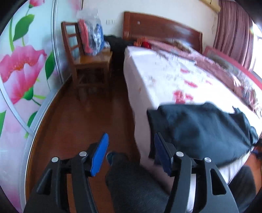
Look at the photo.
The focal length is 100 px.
> The point at (96, 177) and the point at (71, 64): which one is nearer to the camera?
The point at (96, 177).
> need distance the bed at (155, 78) to the point at (92, 78)
97.7 centimeters.
> Estimate depth: the bed at (155, 78).
49.7 centimeters.
